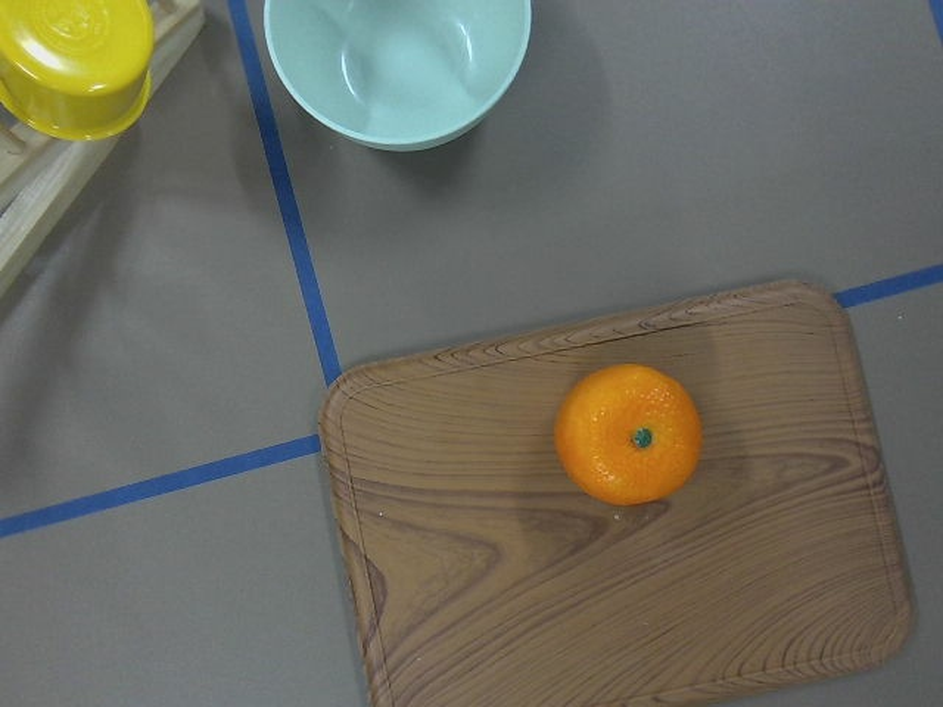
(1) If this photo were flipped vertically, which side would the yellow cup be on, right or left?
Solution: left
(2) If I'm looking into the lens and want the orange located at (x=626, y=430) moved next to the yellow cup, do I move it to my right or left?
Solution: right
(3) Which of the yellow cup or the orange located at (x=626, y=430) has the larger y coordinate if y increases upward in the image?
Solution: the yellow cup
